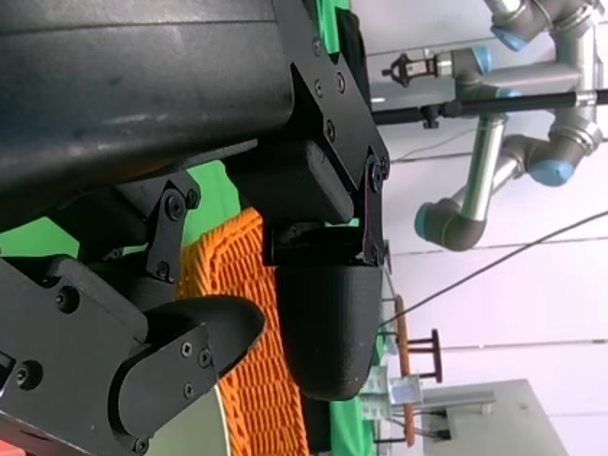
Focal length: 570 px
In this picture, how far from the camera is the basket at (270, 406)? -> The depth is 52.1cm.
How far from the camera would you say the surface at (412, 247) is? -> I'd estimate 216.8cm.
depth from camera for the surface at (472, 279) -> That's 212.3cm.
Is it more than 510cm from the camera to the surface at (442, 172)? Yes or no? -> No.
